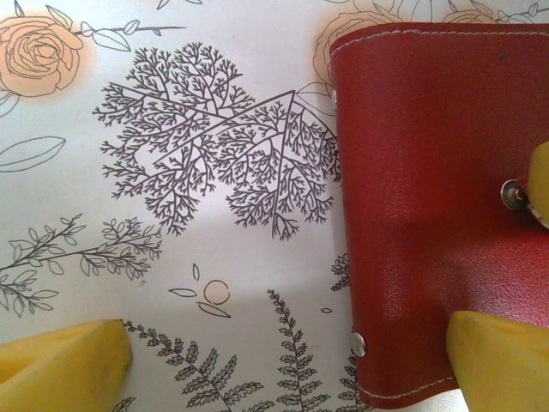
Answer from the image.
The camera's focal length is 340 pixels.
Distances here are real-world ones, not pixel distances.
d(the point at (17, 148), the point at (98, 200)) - 1.1 inches
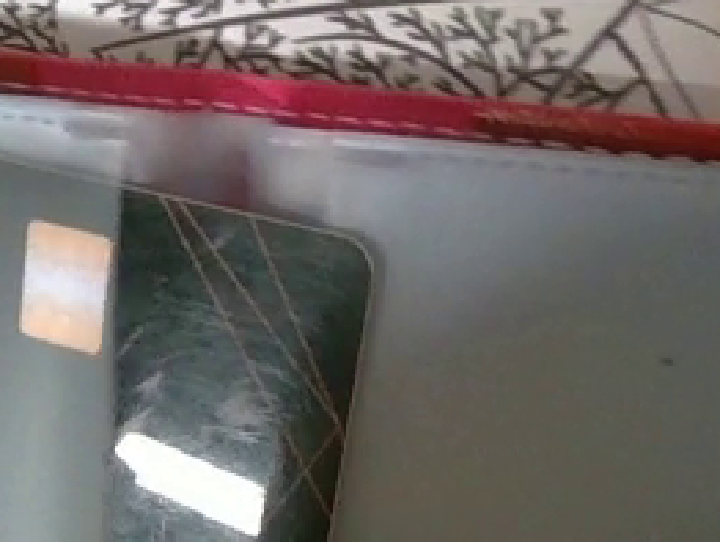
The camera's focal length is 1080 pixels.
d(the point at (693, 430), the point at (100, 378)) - 2.1 inches
